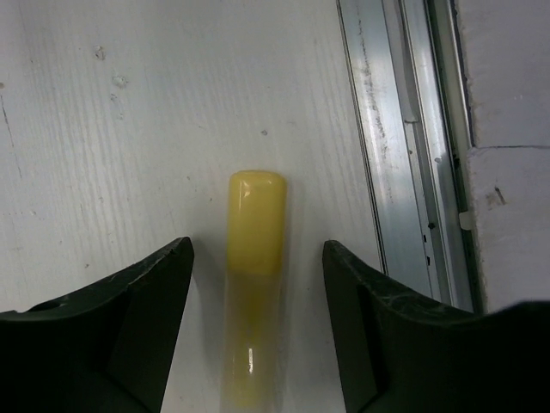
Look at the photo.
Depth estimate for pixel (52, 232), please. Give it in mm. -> about 157 mm
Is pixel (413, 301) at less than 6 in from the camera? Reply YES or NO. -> YES
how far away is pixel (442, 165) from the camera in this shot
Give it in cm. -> about 15.0 cm
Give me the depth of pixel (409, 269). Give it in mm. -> about 153 mm
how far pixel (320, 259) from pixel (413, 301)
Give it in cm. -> about 7.5 cm
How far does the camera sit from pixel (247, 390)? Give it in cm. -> about 14.9 cm
